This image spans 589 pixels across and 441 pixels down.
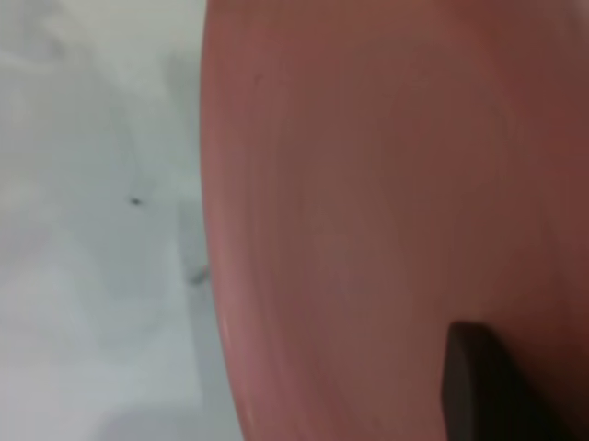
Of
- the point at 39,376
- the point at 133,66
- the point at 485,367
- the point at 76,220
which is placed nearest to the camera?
the point at 485,367

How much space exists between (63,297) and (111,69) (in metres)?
0.158

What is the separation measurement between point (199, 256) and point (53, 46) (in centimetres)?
17.1

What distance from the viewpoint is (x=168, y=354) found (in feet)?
1.092

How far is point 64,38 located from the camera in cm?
37.8

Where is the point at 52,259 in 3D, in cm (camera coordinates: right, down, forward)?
(-13.9, 2.0, 33.0)

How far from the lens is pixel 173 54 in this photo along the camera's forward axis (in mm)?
399

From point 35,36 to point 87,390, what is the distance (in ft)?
0.758

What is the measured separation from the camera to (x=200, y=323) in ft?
1.129

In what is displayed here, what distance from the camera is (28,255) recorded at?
326 mm

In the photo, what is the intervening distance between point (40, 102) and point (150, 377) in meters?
0.186

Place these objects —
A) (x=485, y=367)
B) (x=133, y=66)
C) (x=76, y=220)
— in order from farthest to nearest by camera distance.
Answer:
(x=133, y=66)
(x=76, y=220)
(x=485, y=367)

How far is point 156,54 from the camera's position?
395 mm

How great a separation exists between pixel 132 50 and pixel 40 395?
0.758 feet

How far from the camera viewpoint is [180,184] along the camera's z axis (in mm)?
369

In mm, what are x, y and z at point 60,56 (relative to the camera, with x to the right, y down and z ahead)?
(-152, -112, 373)

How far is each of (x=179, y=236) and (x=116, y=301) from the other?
56 mm

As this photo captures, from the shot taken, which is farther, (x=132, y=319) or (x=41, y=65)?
(x=41, y=65)

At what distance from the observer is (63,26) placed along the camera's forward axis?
0.380 metres

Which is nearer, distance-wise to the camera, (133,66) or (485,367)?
(485,367)

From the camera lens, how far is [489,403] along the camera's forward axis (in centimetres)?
9.2

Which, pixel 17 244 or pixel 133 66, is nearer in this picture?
pixel 17 244

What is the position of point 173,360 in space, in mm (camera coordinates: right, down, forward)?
(-69, 80, 333)
